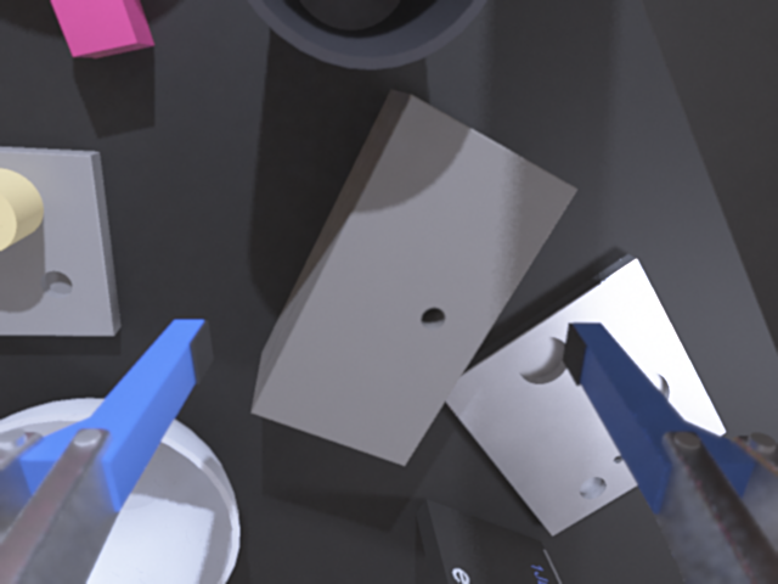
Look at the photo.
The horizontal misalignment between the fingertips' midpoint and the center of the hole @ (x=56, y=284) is 13 cm.
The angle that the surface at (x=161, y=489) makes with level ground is 1°.
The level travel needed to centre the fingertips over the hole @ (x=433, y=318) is 3 cm.
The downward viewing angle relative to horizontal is 67°.
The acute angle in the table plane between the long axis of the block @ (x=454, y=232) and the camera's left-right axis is 62°.
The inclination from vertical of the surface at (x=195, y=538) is 39°.
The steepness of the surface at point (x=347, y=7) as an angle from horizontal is 0°.
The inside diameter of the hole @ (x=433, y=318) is 1 cm.
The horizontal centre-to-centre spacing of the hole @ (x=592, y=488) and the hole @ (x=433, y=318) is 17 cm.
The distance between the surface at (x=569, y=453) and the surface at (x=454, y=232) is 17 cm.
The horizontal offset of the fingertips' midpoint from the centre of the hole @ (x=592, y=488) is 20 cm.
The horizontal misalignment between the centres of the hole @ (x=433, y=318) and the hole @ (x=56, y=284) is 16 cm.
